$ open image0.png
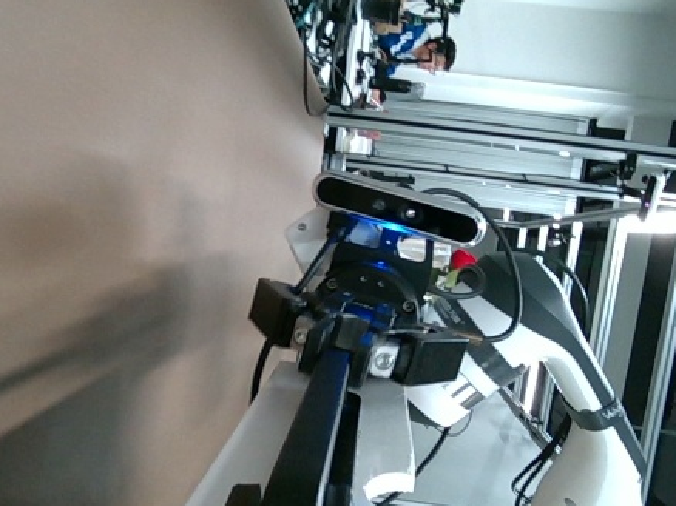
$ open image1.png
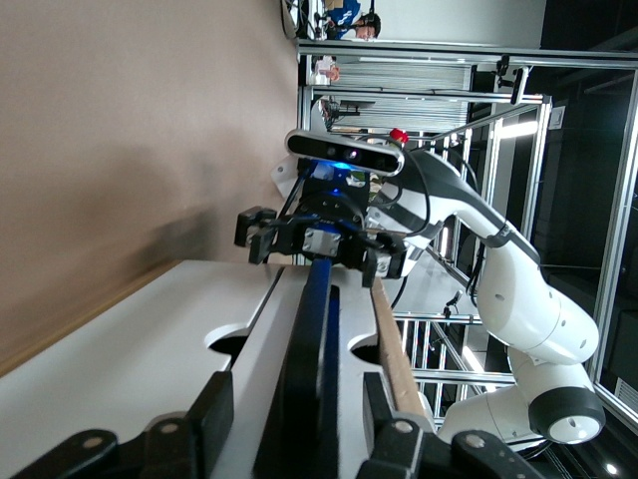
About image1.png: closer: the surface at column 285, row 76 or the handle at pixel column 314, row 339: the handle at pixel column 314, row 339
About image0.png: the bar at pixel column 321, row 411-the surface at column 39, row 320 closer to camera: the bar at pixel column 321, row 411
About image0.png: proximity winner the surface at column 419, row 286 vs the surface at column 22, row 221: the surface at column 22, row 221
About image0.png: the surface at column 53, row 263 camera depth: 30.9 cm
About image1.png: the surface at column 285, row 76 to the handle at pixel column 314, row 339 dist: 111.1 cm
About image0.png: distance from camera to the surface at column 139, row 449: 46.3 cm
